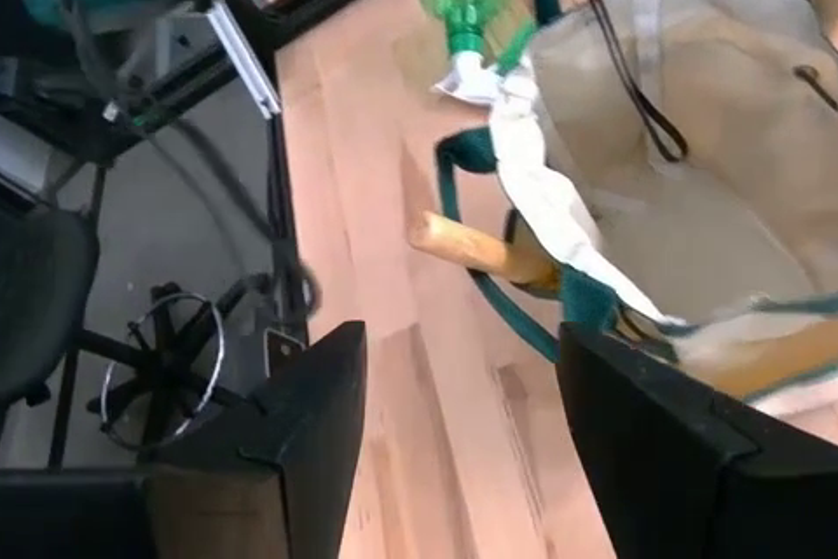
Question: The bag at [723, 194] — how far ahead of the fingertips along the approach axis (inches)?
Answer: 9.6in

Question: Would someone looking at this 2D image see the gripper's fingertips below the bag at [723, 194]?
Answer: yes

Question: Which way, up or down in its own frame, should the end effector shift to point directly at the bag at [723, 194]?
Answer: down

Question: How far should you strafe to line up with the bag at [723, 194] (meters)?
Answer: 0.180m to the right

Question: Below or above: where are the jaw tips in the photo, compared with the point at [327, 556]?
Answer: above

